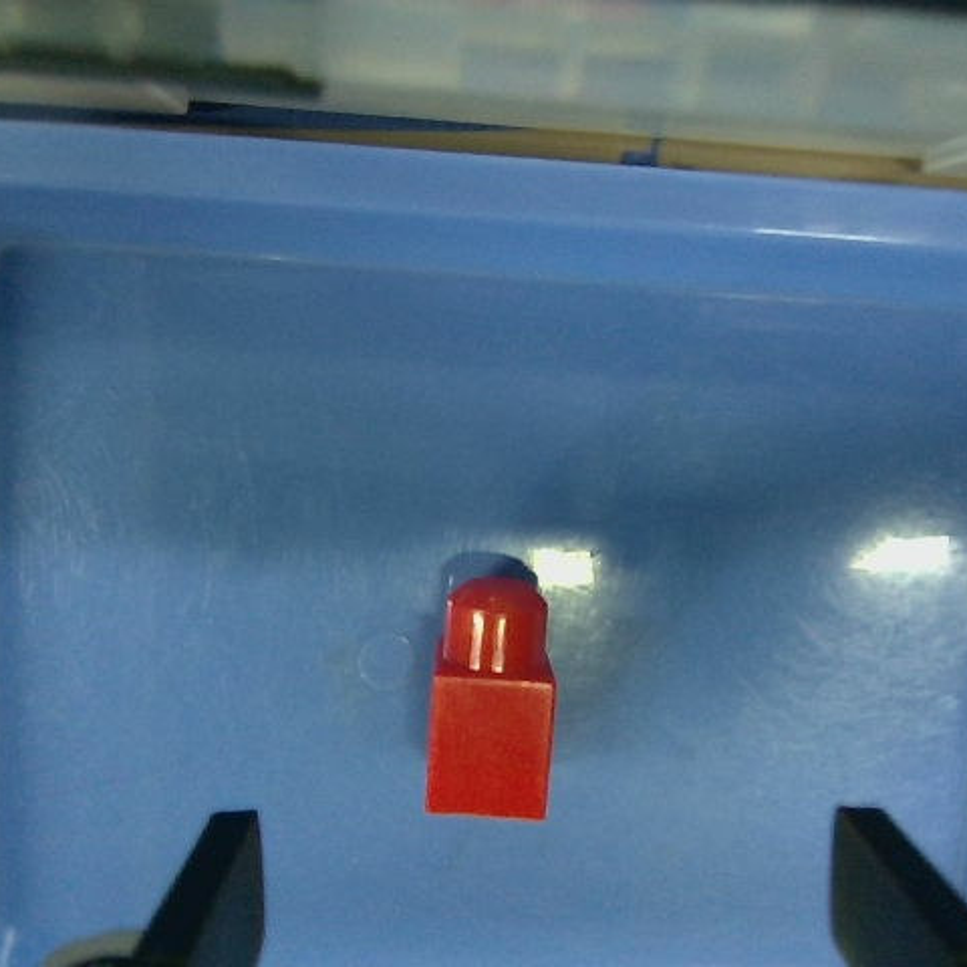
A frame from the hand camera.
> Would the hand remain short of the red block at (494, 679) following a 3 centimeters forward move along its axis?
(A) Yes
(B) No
(A) Yes
